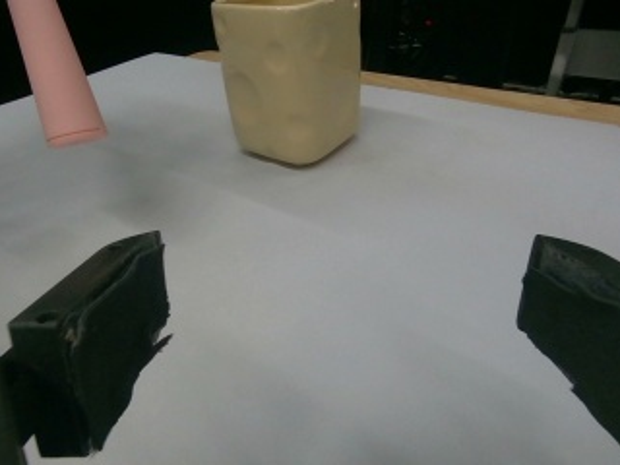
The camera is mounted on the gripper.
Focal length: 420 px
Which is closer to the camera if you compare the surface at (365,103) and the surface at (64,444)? the surface at (64,444)
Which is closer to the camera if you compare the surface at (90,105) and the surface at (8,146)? the surface at (90,105)
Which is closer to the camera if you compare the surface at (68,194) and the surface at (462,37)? the surface at (68,194)
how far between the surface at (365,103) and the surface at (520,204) 19.9 centimetres
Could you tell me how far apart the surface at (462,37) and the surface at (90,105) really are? 180.1 centimetres
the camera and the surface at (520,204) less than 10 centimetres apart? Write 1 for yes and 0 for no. 0
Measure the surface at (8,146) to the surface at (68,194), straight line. 14.5 centimetres
